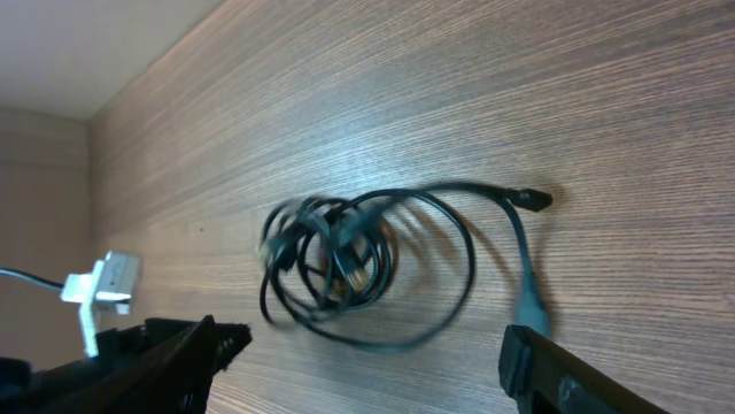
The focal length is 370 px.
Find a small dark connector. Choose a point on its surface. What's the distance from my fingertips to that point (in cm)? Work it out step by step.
Where the fingertips would meet: at (362, 343), depth ~ 9.5 cm
Small dark connector: at (530, 199), depth ~ 24.7 cm
Ahead = object depth - fingertip depth = 24.7 - 9.5 = 15.2 cm
Right of the fingertips ~ 11.1 cm
Down from the fingertips ~ -3.9 cm
Straight-line distance = sqrt(ahead**2 + right**2 + down**2) = sqrt(15.2**2 + 11.1**2 + (-3.9)**2) = 19.2 cm
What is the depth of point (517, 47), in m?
0.255
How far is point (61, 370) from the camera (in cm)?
24.5
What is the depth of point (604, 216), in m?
0.222
